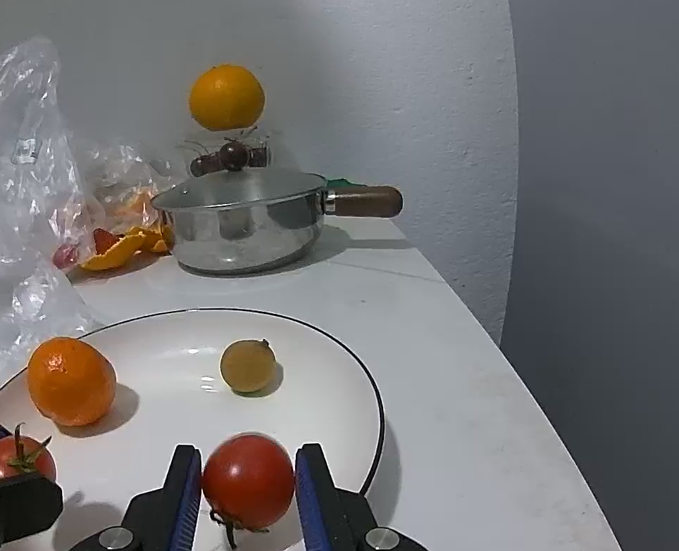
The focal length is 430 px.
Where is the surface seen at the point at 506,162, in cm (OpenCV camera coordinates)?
(28.8, -19.5, 68.2)

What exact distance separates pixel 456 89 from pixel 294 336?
0.580 m

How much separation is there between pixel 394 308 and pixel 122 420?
0.193 meters

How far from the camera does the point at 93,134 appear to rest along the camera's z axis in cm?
58.6

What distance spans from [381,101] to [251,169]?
0.322 m

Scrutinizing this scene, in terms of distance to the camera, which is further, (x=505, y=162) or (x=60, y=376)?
(x=505, y=162)

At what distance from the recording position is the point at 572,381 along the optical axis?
407 millimetres

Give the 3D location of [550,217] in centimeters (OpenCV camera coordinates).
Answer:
(23.1, -6.9, 43.0)

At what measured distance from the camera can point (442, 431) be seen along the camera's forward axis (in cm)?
18.4

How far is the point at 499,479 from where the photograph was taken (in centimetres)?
15.5

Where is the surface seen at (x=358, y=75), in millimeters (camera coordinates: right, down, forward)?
(41, -304, 614)

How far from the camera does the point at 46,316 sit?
0.675 feet

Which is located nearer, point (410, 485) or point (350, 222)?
point (410, 485)

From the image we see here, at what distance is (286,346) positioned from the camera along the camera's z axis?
0.208 metres

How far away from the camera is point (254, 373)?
19.1 centimetres

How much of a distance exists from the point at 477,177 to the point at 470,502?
0.621 meters

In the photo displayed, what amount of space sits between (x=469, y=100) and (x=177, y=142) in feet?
1.518

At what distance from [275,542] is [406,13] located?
2.272 feet

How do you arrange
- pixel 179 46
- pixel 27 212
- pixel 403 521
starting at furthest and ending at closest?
pixel 179 46
pixel 27 212
pixel 403 521

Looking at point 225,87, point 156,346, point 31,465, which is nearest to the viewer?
point 31,465

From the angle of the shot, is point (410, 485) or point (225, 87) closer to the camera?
point (410, 485)

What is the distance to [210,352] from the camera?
0.716ft

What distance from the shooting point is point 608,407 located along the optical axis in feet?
1.142
